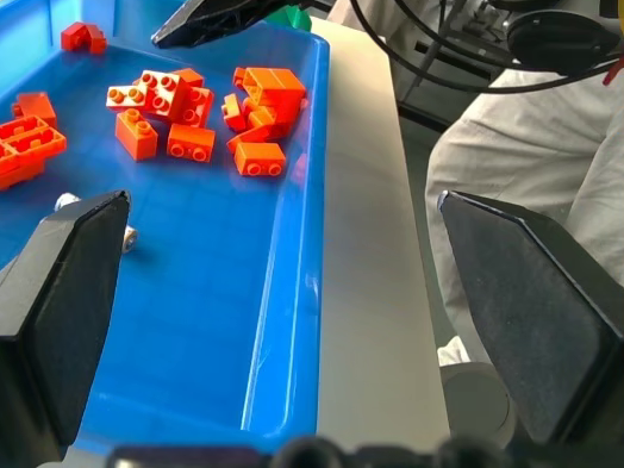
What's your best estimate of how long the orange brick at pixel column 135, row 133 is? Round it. 4 centimetres.
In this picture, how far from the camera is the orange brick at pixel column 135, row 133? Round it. 30 centimetres.
